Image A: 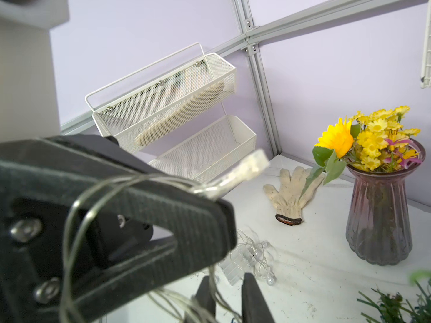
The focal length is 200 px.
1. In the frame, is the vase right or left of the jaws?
right
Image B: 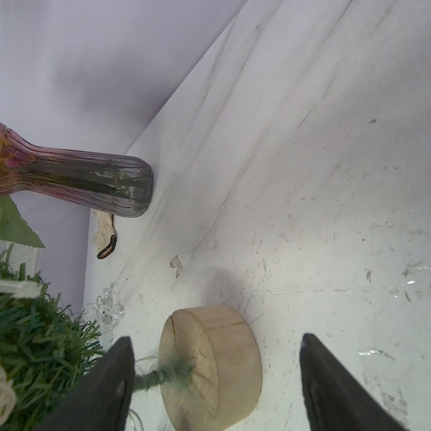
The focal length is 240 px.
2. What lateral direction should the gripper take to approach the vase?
left
